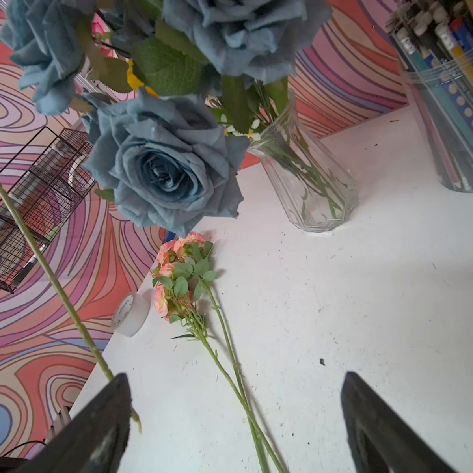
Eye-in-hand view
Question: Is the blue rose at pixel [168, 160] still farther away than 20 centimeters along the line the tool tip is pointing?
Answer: no

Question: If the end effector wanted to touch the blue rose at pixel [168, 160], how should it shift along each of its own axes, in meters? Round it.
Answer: left: 0.04 meters / up: 0.05 meters / forward: 0.10 meters

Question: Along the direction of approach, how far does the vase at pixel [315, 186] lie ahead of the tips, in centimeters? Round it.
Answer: 29 centimeters

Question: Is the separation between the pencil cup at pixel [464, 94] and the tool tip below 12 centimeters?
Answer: no

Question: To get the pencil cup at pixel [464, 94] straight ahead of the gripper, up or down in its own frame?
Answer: up

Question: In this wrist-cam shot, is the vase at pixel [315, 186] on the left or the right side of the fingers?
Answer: right

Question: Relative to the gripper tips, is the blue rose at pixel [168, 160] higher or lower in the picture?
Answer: higher

